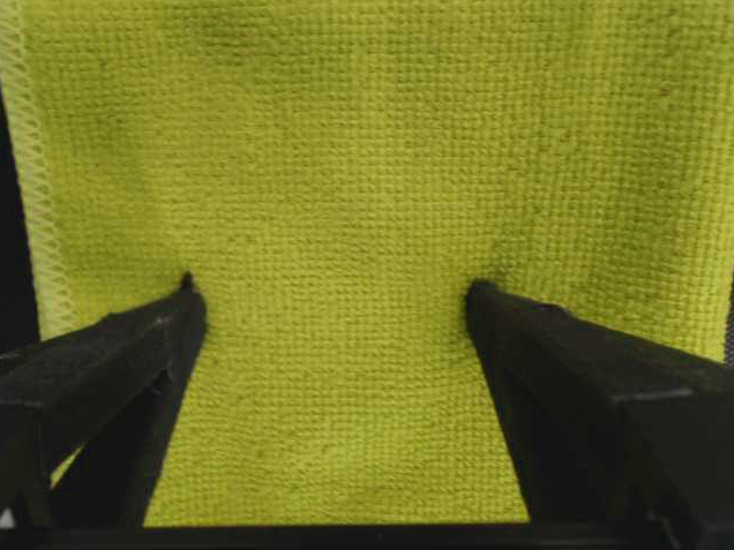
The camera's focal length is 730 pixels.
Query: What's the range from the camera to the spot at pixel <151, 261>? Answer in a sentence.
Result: The spot at pixel <151, 261> sits 15.8cm from the camera.
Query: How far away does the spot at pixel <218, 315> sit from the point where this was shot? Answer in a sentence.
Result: The range from the camera to the spot at pixel <218, 315> is 16.0cm.
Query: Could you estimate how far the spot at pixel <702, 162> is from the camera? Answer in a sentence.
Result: Measured from the camera, the spot at pixel <702, 162> is 15.2cm away.
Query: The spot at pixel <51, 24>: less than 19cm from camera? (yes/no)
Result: Yes.
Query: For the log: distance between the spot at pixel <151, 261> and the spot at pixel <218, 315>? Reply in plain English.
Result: Straight-line distance, the spot at pixel <151, 261> to the spot at pixel <218, 315>: 1.9cm.
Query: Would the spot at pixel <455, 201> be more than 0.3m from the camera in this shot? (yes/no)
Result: No.
